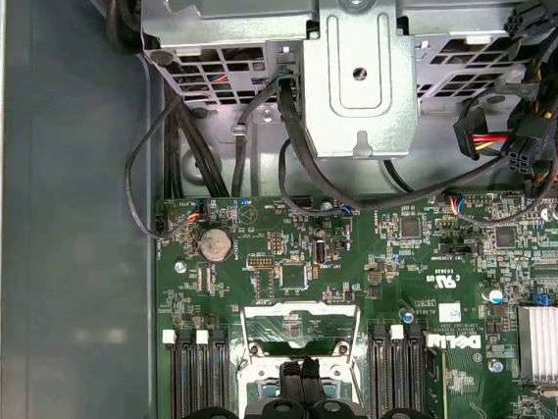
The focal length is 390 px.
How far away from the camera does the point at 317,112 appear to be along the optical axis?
0.553 ft

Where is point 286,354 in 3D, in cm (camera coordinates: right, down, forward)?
(0.5, 9.0, 24.0)

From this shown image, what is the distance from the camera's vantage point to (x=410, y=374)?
0.781 feet

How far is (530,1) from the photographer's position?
0.523 feet

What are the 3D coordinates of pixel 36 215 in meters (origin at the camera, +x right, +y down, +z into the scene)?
(-0.084, 0.002, 0.130)

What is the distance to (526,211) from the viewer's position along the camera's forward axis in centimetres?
23.6

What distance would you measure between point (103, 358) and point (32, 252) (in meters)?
0.077

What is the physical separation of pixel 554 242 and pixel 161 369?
0.846ft

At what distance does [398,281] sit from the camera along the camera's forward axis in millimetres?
245

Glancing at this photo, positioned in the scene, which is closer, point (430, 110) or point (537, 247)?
point (537, 247)

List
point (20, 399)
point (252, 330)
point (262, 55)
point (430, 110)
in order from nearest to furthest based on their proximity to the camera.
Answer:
point (20, 399), point (262, 55), point (252, 330), point (430, 110)

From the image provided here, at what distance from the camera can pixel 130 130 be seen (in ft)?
0.719

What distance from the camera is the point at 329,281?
24.6 centimetres

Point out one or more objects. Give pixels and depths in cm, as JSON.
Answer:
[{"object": "motherboard", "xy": [285, 266], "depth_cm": 24.7}]

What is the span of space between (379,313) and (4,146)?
0.213m

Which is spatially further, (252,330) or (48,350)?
(252,330)

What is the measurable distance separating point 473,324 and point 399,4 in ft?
0.617

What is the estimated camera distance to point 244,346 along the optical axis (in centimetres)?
23.5
